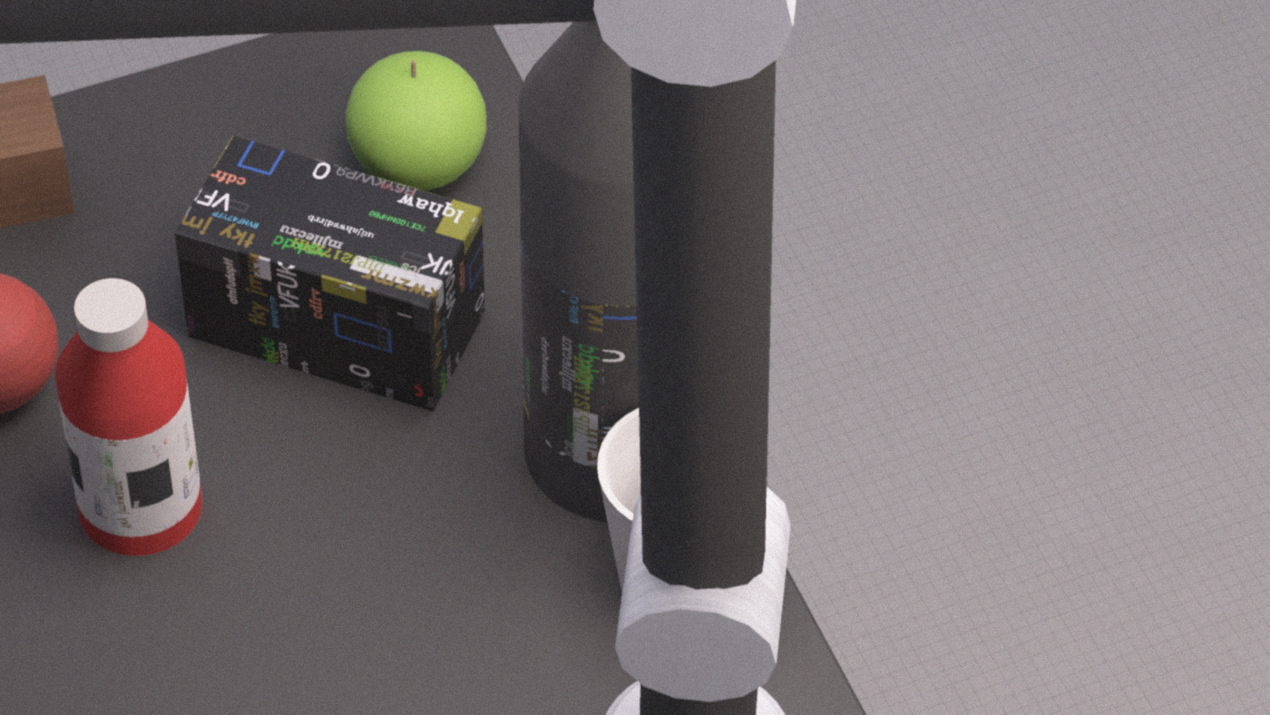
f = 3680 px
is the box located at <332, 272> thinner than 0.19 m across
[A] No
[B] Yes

[B]

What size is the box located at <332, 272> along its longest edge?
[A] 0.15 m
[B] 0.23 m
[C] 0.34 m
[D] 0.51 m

[A]

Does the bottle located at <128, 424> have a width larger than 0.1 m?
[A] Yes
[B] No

[B]

